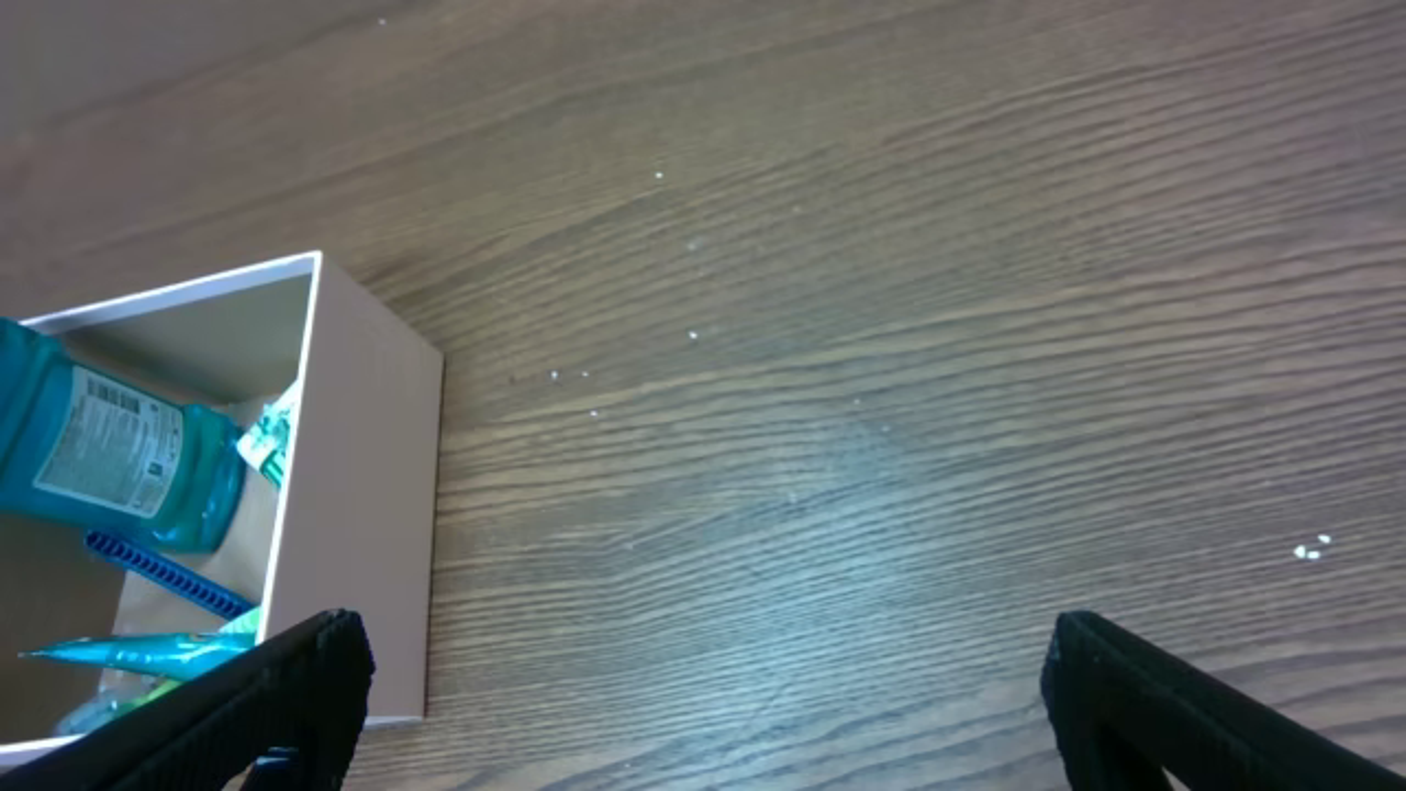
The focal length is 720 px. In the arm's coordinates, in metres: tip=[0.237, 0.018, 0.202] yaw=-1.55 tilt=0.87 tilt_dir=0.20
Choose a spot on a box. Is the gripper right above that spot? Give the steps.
Box: pixel (271, 326)
Where the gripper would land: (805, 692)
Offset right in the image ~ -0.244 m
Offset up in the image ~ 0.161 m
Image right, in the arm's axes = (cos(yaw), sin(yaw)) = (cos(-1.55), sin(-1.55)) = (0.021, -1.000)
Image up, in the arm's axes = (-sin(yaw), cos(yaw)) = (1.000, 0.021)
Move = offset right * image right + offset up * image up = -0.244 * (0.021, -1.000) + 0.161 * (1.000, 0.021) = (0.156, 0.247) m
Target = tip + move = (0.237, 0.018) + (0.156, 0.247) = (0.393, 0.265) m
Length of the move = sqrt(0.156**2 + 0.247**2) = 0.292 m
Lined up (within 0.02 m)? 0.292 >= 0.02, so no
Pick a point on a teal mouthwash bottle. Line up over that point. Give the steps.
Teal mouthwash bottle: pixel (119, 460)
Where the gripper would land: (805, 692)
Offset right in the image ~ -0.302 m
Offset up in the image ~ 0.094 m
Image right, in the arm's axes = (cos(yaw), sin(yaw)) = (cos(-1.55), sin(-1.55)) = (0.021, -1.000)
Image up, in the arm's axes = (-sin(yaw), cos(yaw)) = (1.000, 0.021)
Move = offset right * image right + offset up * image up = -0.302 * (0.021, -1.000) + 0.094 * (1.000, 0.021) = (0.088, 0.304) m
Target = tip + move = (0.237, 0.018) + (0.088, 0.304) = (0.325, 0.322) m
Length of the move = sqrt(0.088**2 + 0.304**2) = 0.316 m
Lined up before the move (within 0.02 m)? 0.316 >= 0.02, so no
